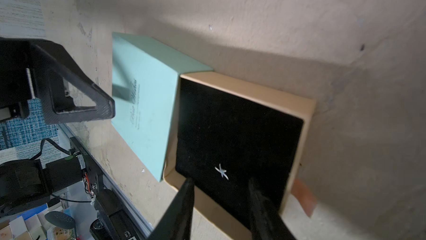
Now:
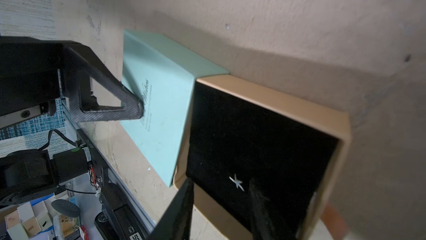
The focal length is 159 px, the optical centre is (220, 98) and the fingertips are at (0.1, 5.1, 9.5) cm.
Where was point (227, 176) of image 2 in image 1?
[213, 167]
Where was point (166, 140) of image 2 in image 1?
[157, 136]
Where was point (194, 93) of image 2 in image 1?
[179, 89]
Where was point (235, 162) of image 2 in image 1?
[219, 152]
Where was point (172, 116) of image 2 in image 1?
[161, 113]
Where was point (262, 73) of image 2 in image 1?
[243, 69]
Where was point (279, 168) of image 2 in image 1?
[258, 153]
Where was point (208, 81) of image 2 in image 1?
[191, 77]
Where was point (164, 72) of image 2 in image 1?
[150, 70]
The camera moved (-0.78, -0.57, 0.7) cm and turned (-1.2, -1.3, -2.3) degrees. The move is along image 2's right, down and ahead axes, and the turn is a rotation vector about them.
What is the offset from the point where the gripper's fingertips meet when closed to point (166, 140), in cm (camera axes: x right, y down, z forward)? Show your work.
Same point in image 1: (157, 136)
Lens distortion: small
Without the rotation = (157, 136) rotated by (1.2, 1.3, 2.3) degrees = (160, 130)
Parallax in y = 130 - 140 = -10 px
Pixels from centre = 130 - 98 = 32 px
Depth = (focal length * move down - pixels from centre * move ahead) / parallax = (159 * (-0.57) - 32 * 0.7) / (-10) = (-90.63 - 22.4) / (-10) = -113.03 / (-10) = 11.3 cm
Right of the camera: about -3.8 cm
Down from the camera: about 2.7 cm
Offset = (right, down, depth) - fingertips = (-3.8, 2.7, 11.3) - (0.1, 5.1, 9.5) = (-3.9, -2.4, 1.8) cm
Between the fingers? no
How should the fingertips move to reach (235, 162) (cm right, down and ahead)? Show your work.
Same point in image 1: (219, 152)
Lens distortion: small, but non-square pixels can throw off triangulation
Depth by eye: about 9.8 cm
Right of the camera: about 0.9 cm
Down from the camera: about 3.7 cm
Offset = (right, down, depth) - fingertips = (0.9, 3.7, 9.8) - (0.1, 5.1, 9.5) = (0.8, -1.4, 0.3) cm
Between the fingers? maybe
